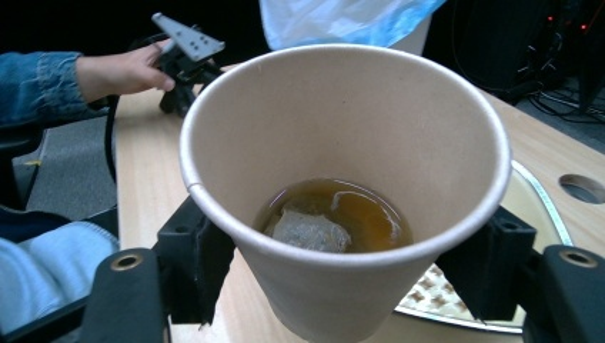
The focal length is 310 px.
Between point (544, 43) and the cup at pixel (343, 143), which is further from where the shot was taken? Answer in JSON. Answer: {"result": "point (544, 43)"}
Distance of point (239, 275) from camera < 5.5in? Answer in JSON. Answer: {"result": false}
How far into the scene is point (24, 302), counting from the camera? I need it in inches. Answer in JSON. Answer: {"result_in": 12.3}
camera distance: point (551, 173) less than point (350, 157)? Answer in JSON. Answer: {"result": false}
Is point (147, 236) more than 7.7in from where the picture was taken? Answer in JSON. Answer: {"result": true}
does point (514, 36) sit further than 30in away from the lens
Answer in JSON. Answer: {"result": true}
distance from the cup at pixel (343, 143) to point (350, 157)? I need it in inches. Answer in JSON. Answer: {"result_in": 0.3}
